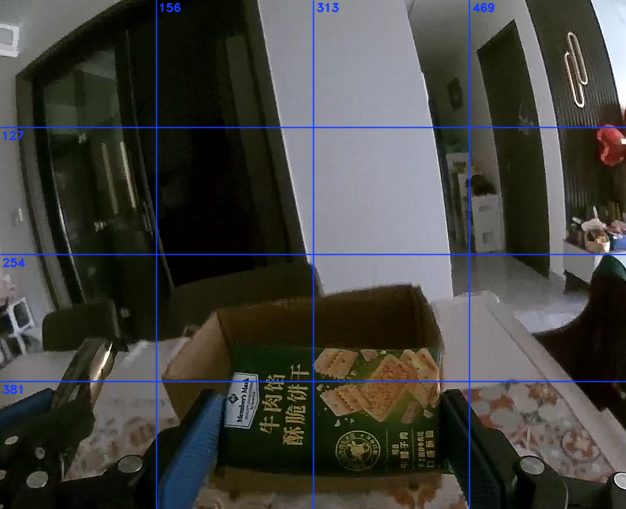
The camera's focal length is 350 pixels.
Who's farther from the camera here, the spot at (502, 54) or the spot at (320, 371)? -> The spot at (502, 54) is deeper.
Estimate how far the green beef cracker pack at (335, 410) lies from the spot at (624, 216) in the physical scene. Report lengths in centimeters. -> Estimated: 272 cm.
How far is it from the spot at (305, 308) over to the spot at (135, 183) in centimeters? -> Best guess: 154 cm.
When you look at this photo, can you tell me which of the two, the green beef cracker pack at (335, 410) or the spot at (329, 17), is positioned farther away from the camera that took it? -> The spot at (329, 17) sits farther back.
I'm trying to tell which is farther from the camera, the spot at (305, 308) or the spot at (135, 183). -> The spot at (135, 183) is the farther one.
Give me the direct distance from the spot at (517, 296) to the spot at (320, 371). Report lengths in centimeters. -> Roughly 255 cm.
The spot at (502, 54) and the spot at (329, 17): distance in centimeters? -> Approximately 205 cm.
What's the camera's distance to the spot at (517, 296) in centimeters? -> Its depth is about 220 cm.
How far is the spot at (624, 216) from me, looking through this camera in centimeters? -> I'd estimate 173 cm.
